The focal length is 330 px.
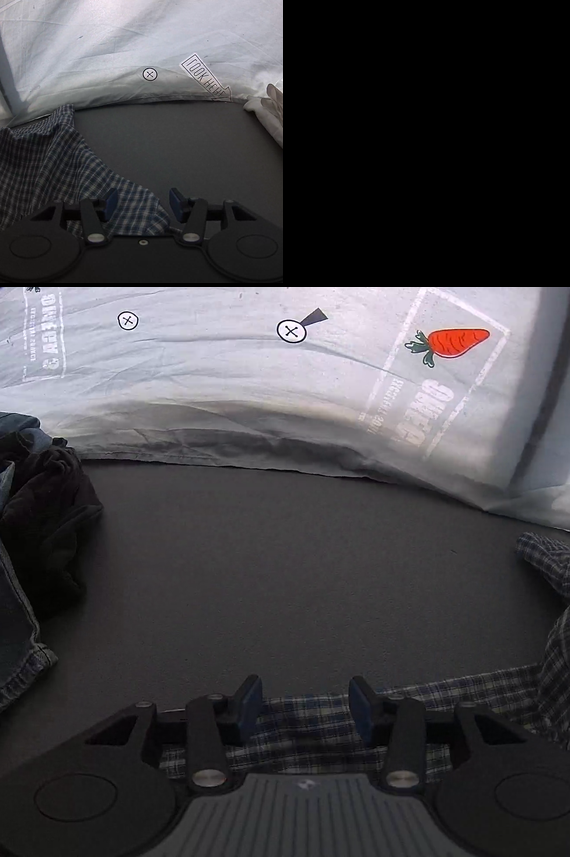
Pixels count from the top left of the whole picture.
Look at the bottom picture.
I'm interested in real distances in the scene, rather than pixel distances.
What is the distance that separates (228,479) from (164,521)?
3.17 inches

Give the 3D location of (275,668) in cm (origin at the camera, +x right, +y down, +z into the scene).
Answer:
(-0.6, 5.9, 19.6)

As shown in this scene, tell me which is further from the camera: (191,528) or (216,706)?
(191,528)

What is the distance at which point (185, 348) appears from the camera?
0.28 meters

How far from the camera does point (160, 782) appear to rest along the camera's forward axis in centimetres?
5.4

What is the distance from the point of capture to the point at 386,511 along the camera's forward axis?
0.931 feet

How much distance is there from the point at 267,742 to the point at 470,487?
0.30 metres

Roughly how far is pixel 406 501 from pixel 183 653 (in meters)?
0.24

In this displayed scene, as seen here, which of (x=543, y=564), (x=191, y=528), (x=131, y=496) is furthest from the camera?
(x=131, y=496)

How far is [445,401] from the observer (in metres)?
0.25

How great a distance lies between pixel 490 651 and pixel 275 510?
211 millimetres

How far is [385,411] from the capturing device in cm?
28.6

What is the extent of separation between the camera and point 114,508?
0.32 meters

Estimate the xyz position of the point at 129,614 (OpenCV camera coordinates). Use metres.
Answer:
(-0.119, 0.030, 0.228)

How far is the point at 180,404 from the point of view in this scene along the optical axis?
1.156ft

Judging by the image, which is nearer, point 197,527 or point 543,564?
point 543,564

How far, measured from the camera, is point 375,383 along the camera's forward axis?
0.27 m
